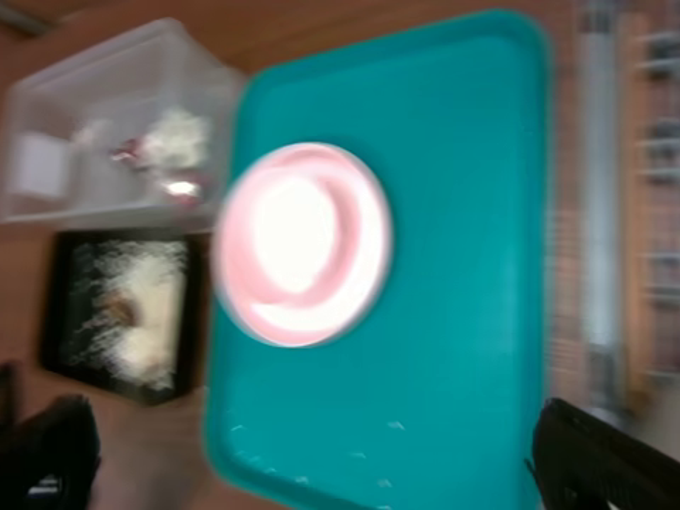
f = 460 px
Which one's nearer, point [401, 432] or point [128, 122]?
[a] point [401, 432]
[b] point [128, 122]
a
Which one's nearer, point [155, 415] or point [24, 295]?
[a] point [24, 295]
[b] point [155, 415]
b
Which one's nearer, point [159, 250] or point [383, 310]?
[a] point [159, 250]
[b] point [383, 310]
b
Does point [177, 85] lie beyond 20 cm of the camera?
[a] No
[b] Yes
b
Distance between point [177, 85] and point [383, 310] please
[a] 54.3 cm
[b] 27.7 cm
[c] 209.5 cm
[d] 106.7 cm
b
